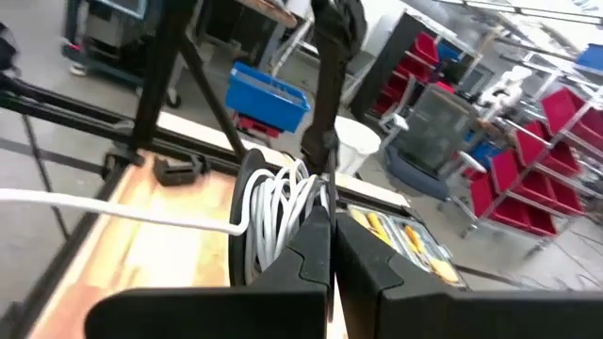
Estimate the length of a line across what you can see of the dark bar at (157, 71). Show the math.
Real size ≈ 3.7 cm
Opposite edges: (147, 68), (169, 75)
Size in the image = √((169 - 147)² + (75 - 68)²) = 23 px
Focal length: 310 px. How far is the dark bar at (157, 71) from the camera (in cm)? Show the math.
Distance from the camera = focal length × real size / size in the image = 310 × 3.7 / 23 = 49.9 cm
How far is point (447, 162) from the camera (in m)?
2.47
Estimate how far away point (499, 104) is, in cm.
306.5
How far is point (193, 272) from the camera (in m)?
0.42
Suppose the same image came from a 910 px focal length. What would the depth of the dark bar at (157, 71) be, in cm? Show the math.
Distance from the camera = focal length × real size / size in the image = 910 × 3.7 / 23 = 146.4 cm
